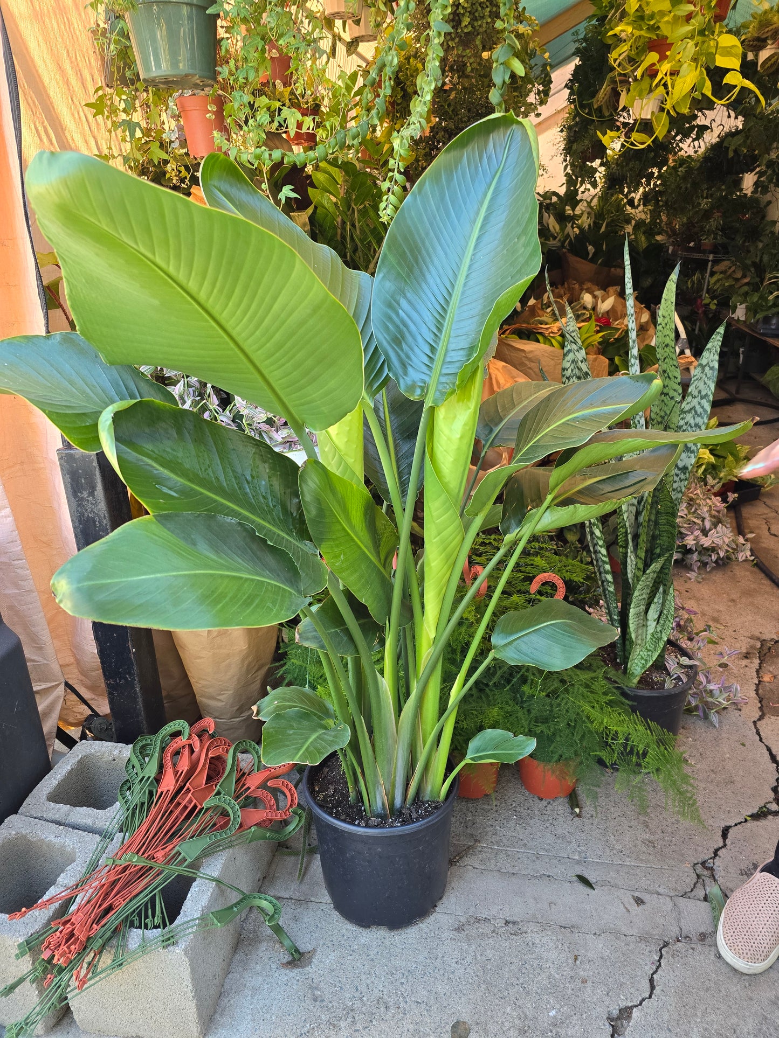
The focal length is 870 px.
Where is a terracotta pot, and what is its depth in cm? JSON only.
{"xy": [200, 123], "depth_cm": 158.2}
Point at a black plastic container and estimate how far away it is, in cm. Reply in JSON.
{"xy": [383, 866], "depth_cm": 143.0}
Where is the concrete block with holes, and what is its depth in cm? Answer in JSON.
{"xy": [81, 788], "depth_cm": 163.8}
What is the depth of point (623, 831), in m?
1.73
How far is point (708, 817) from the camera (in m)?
1.77
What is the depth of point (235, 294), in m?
0.91
